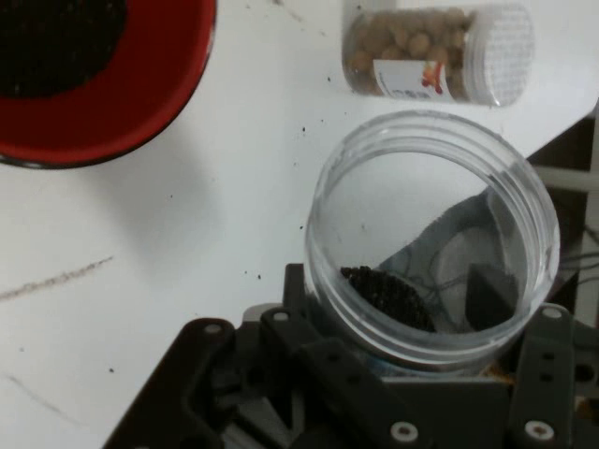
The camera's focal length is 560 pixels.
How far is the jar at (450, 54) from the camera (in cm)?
38.9
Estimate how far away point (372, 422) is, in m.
0.095
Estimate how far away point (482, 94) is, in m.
0.364
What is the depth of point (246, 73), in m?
0.372
